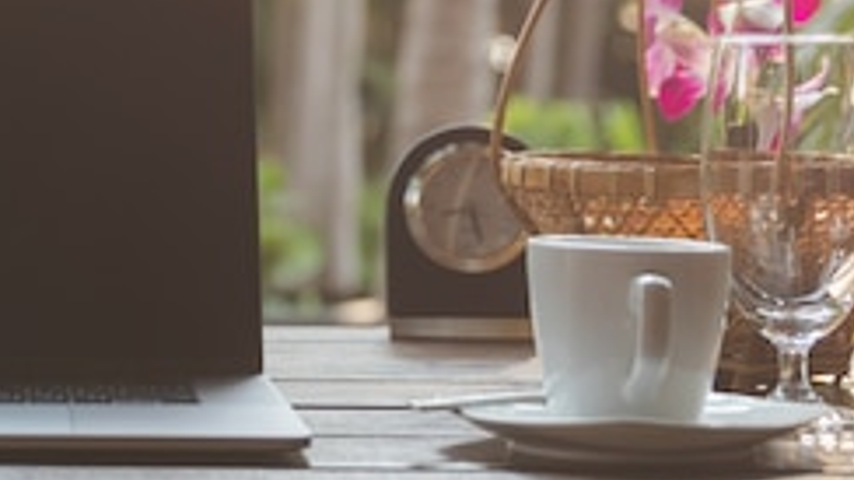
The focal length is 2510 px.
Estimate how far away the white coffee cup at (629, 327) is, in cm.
146.9
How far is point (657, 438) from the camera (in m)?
1.455
